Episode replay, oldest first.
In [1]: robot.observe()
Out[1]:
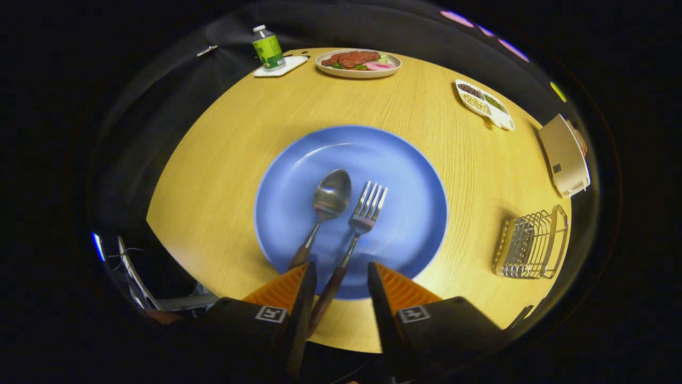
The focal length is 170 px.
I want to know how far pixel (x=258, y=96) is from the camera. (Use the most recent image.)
Relative to the camera, pixel (x=258, y=96) sits at a depth of 11 inches.
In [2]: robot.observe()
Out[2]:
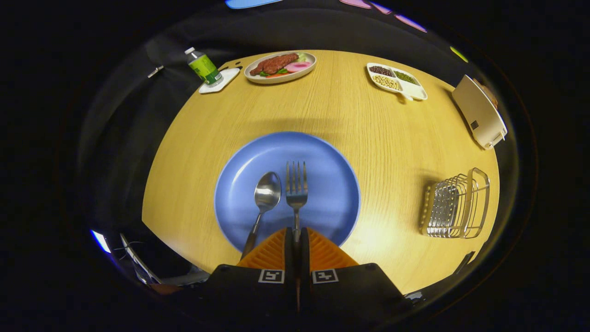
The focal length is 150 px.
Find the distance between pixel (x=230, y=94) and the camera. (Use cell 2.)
Along the camera's viewing axis, pixel (x=230, y=94) is 13 inches out.
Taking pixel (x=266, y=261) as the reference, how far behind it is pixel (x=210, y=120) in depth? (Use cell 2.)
The camera's distance to pixel (x=210, y=120) is greater than its distance to pixel (x=266, y=261) by 9 inches.
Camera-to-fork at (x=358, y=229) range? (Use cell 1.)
The camera sees the fork at (x=358, y=229) at a depth of 7 inches.
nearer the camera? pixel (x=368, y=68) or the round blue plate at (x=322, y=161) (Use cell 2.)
Comparing how far pixel (x=368, y=68) and the round blue plate at (x=322, y=161) are from the camera, the nearer is the round blue plate at (x=322, y=161).
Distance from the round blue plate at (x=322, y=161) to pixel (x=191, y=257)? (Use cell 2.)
Between pixel (x=191, y=257) and the round blue plate at (x=322, y=161), the distance is 13 inches.
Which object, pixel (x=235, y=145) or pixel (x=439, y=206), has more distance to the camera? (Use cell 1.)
Between pixel (x=235, y=145) and pixel (x=439, y=206), the more distant from the lens is pixel (x=235, y=145).
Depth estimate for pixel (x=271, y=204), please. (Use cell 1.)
Seen from the camera, pixel (x=271, y=204) lies at a depth of 8 inches.
